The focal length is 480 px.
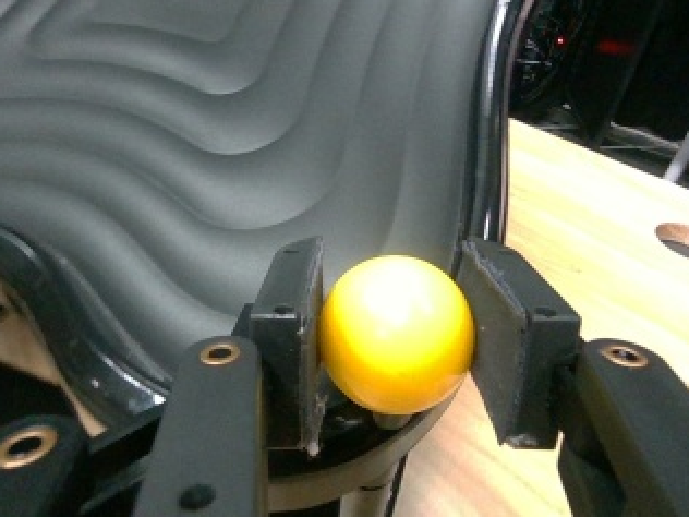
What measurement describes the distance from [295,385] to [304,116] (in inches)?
5.44

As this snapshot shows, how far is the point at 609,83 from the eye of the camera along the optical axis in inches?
59.27

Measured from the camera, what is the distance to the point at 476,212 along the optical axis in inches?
5.77

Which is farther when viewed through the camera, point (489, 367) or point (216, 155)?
point (216, 155)

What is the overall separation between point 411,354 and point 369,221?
84mm

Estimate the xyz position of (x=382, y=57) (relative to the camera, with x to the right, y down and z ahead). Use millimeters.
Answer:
(15, -79, 187)

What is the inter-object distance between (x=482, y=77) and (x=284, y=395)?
0.443 feet

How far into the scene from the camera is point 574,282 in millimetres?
312

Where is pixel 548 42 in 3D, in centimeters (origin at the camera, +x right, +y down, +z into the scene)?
(76.3, -80.8, 175.8)

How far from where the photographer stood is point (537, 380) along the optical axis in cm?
7.4

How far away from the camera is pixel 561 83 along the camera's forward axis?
1878 mm

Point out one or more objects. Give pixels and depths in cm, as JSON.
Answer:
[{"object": "yellow ball", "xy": [397, 332], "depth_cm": 8.5}]

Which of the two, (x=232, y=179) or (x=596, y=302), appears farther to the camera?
(x=596, y=302)

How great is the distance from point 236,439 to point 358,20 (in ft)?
0.618

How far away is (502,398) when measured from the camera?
79 millimetres

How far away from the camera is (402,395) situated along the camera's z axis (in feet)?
0.275

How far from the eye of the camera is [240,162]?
0.605 ft
